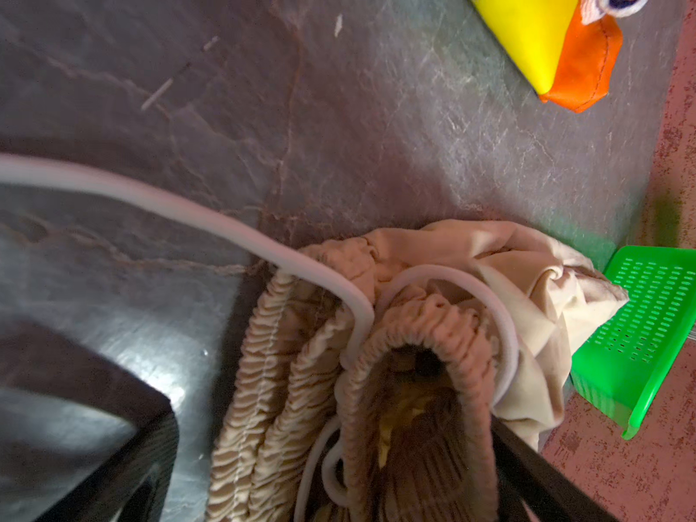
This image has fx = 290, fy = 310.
<question>Estimate depth: the green perforated basket seen at [652, 325]. (in m) A rough figure will do.</question>
<answer>0.42</answer>
<question>What's the length of the vector from the rainbow-striped shorts seen at [562, 55] to the spot at [160, 246]? (in m) A rough figure will do.</question>
<answer>0.20</answer>
<question>Let me know how far beyond the rainbow-striped shorts seen at [562, 55] the spot at [572, 238] sits along the viewing direction. (in m) A rough figure will do.</question>
<answer>0.18</answer>
<question>Determine whether the spot at [240, 502] is located at a distance greater than 0.04 m from the camera. Answer yes or no.</question>
<answer>yes</answer>
<question>What's the z-distance of the spot at [323, 38] from the camera? (in m) A rough figure will do.</question>
<answer>0.09</answer>
<question>At what distance from the camera does the spot at [37, 418] appear? (in m) A rough figure will do.</question>
<answer>0.07</answer>
<question>How far is the spot at [160, 246] from where the picture was taken? (in m) A rough figure will do.</question>
<answer>0.07</answer>
<question>How far is the spot at [245, 406] from me, looking through this camera? (in m) A rough figure will do.</question>
<answer>0.09</answer>
